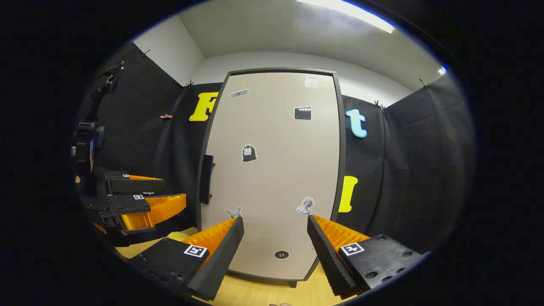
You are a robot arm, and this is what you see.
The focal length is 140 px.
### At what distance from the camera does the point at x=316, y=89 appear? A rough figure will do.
32 centimeters

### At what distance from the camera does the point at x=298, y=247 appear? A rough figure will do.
26 centimeters

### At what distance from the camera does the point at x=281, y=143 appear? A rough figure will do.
31 centimeters

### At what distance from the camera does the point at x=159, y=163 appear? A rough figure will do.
77 centimeters

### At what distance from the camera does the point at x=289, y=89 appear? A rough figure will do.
33 centimeters

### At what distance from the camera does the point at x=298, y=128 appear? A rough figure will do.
31 centimeters

